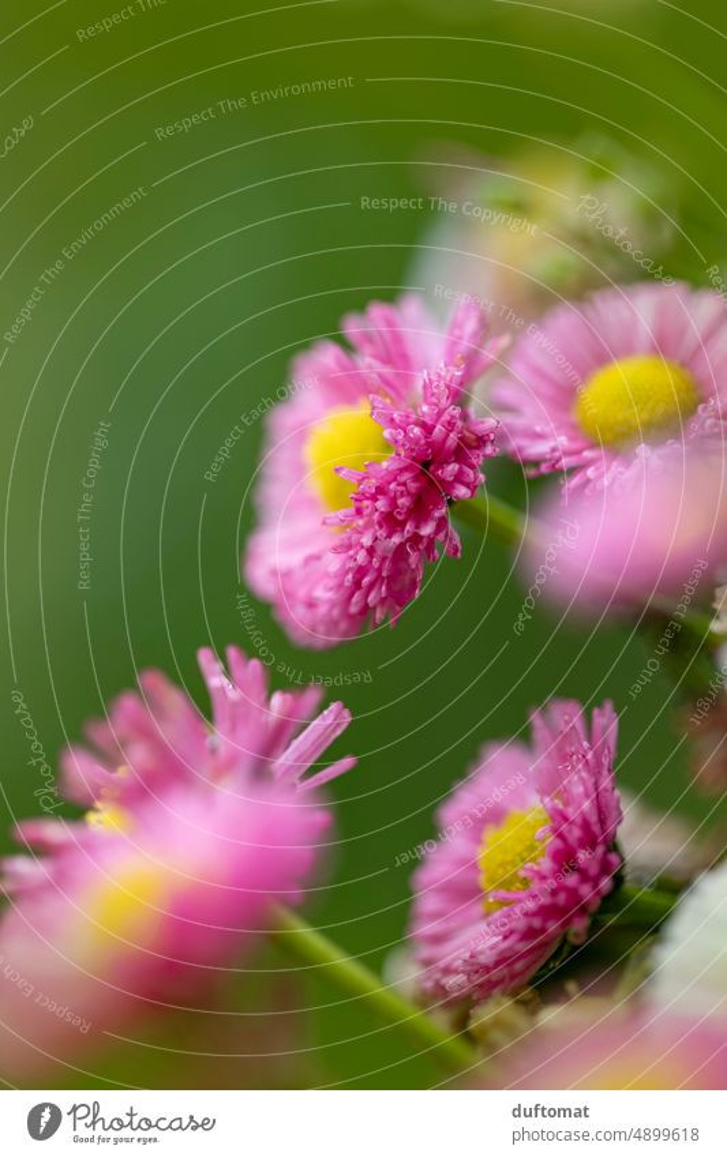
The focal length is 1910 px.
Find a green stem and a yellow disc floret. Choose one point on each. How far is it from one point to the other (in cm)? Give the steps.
Green stem: at (371, 991), depth ≈ 14.3 cm
Yellow disc floret: at (636, 401), depth ≈ 15.2 cm
Offset across the image ≈ 5.0 cm
Depth offset = 15.2 - 14.3 = 0.9 cm
Distance = sqrt(offset across the image^2 + depth offset^2) = sqrt(5.0^2 + 0.9^2) = 5.1 cm
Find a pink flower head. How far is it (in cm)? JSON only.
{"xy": [368, 470], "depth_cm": 15.0}
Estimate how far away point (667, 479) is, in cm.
14.7
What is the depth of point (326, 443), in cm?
16.8
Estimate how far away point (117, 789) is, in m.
0.152
